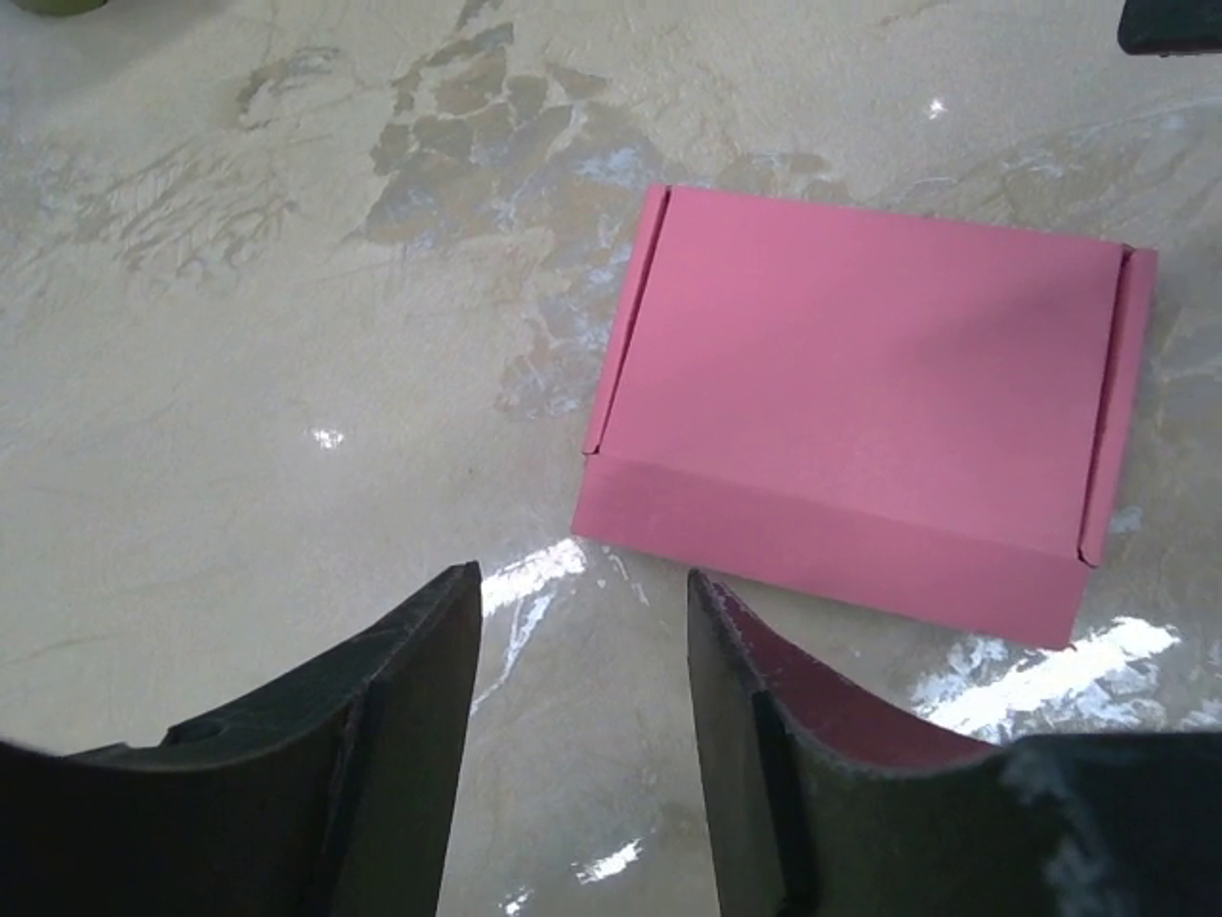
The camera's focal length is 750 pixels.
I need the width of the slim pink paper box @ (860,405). Approximately 12.9 cm.
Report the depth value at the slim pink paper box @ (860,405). That's 18.6 cm.
